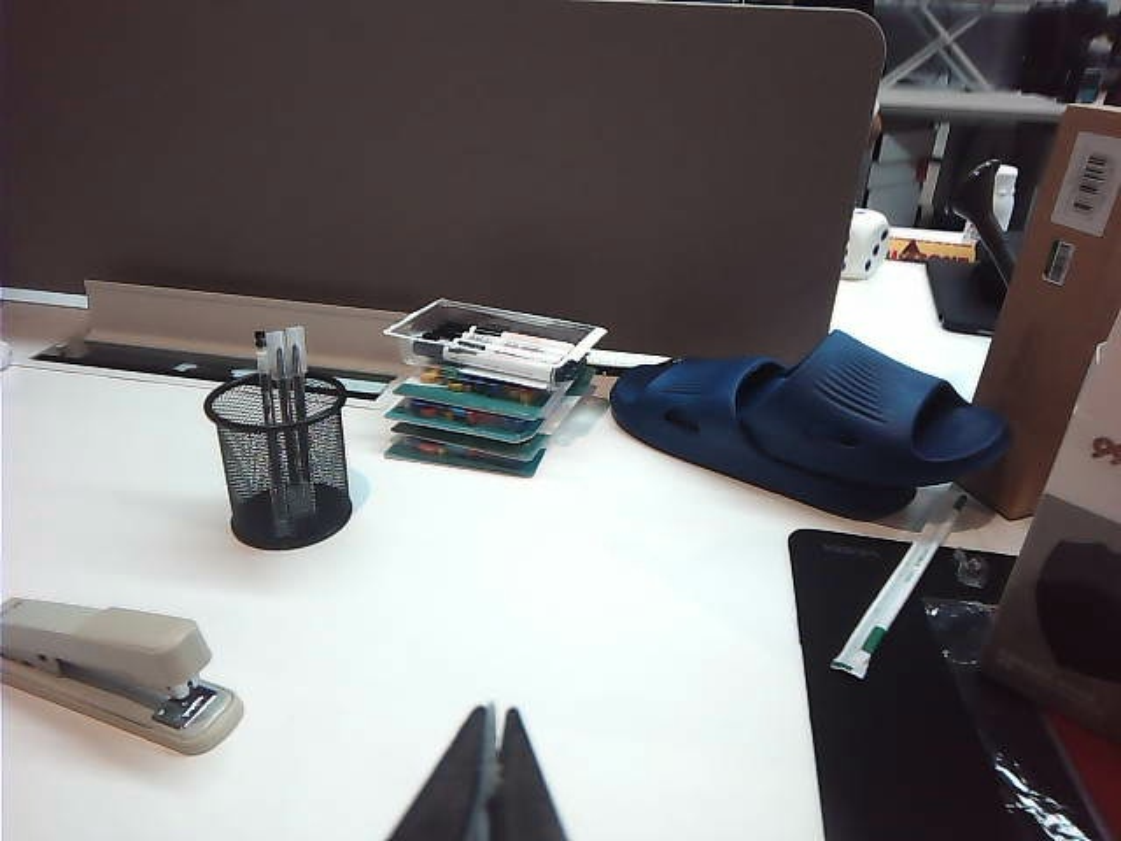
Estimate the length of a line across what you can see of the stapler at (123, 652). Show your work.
Real span ≈ 6.3 cm
Edge pixels: (99, 719), (139, 612)
Span in the image = √((139 - 99)² + (719 - 612)²) = 114 px
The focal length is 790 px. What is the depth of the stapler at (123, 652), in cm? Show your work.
Depth = focal length × real span / span in the image = 790 × 6.3 / 114 = 43.7 cm
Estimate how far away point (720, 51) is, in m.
0.680
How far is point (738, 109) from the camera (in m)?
0.700
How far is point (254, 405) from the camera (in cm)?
56.8
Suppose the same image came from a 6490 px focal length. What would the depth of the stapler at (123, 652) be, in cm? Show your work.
Depth = focal length × real span / span in the image = 6490 × 6.3 / 114 = 358.7 cm
